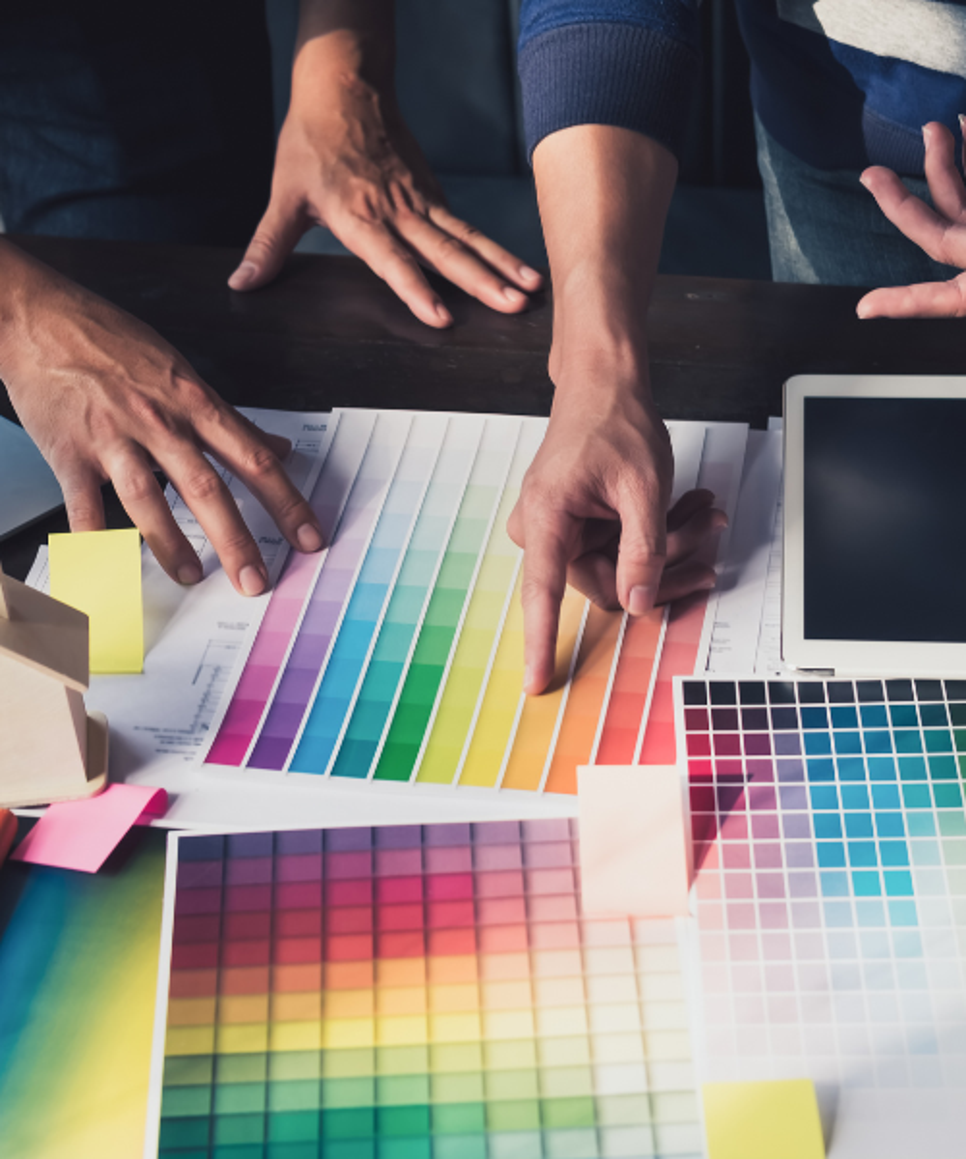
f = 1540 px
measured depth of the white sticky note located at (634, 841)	23.3 inches
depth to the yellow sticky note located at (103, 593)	26.9 inches
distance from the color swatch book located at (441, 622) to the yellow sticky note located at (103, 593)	5.9 inches
